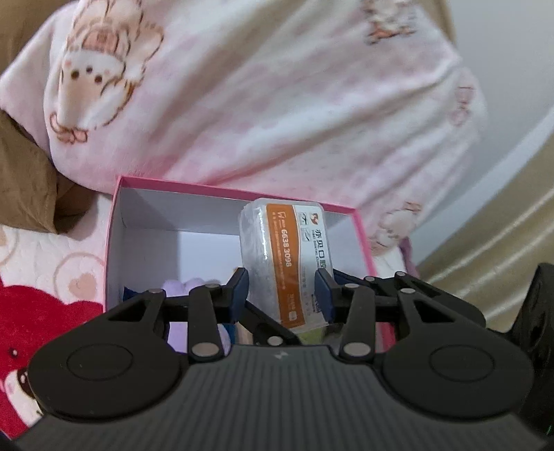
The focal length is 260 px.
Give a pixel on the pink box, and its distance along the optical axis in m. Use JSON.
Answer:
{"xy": [238, 195], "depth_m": 0.256}

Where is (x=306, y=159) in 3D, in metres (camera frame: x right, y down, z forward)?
(0.030, -0.067, 0.300)

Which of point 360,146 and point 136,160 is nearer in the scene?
point 136,160

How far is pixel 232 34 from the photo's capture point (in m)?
0.17

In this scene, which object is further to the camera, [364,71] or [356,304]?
[364,71]

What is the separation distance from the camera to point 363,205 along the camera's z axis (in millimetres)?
359

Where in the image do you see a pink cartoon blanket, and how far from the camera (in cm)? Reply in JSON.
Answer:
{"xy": [277, 104], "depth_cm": 24.1}

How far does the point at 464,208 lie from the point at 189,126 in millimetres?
976

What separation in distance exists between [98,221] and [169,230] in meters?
0.09

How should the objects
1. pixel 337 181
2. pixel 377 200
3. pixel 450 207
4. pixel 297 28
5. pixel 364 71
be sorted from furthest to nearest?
pixel 450 207, pixel 377 200, pixel 337 181, pixel 364 71, pixel 297 28

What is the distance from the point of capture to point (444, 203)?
0.83 metres

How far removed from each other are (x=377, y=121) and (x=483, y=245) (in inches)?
22.66

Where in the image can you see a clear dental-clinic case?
(282, 257)

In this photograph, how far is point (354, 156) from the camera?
0.31 meters

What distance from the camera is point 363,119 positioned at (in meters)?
0.28

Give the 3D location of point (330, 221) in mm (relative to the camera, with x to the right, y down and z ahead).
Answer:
(68, 6, 349)

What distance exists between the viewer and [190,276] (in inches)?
11.42

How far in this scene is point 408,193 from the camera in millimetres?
380

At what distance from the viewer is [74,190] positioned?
22.7 centimetres

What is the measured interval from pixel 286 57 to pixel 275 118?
0.07 metres
